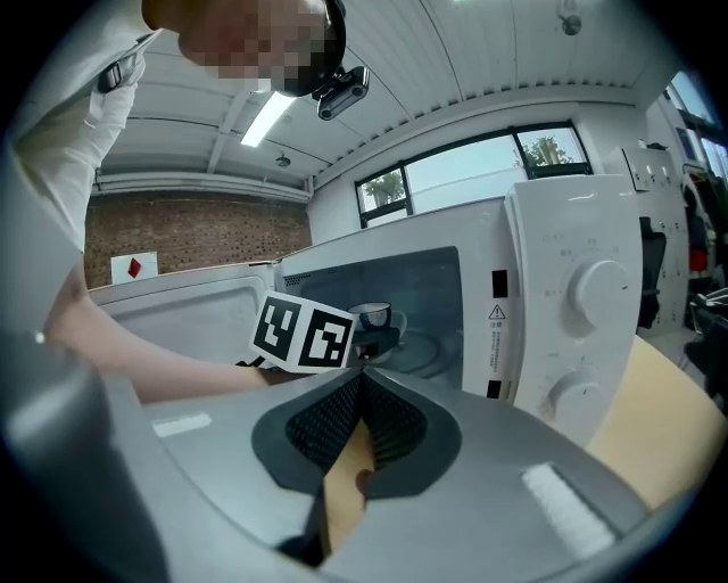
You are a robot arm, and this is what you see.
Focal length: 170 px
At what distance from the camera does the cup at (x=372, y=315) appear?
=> 0.245 m
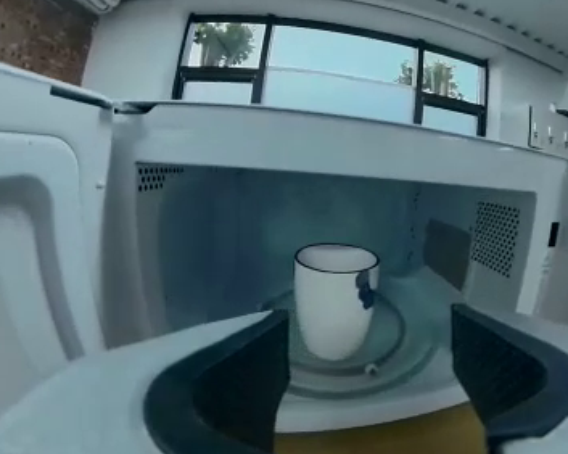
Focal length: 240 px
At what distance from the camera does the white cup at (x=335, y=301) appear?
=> 0.190 m
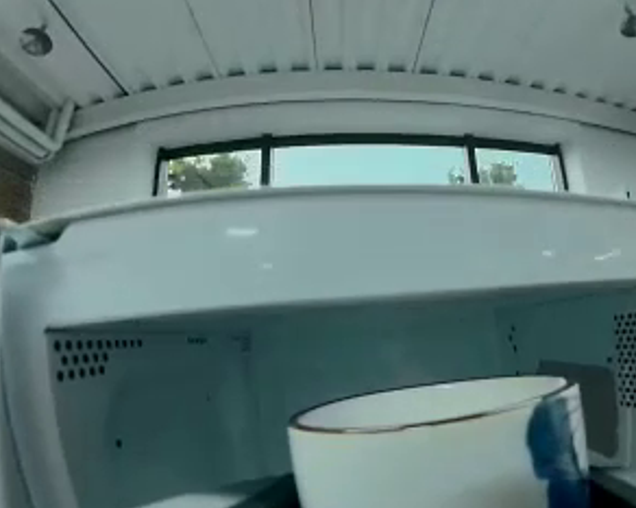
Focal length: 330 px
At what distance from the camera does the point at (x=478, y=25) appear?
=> 1.789 m
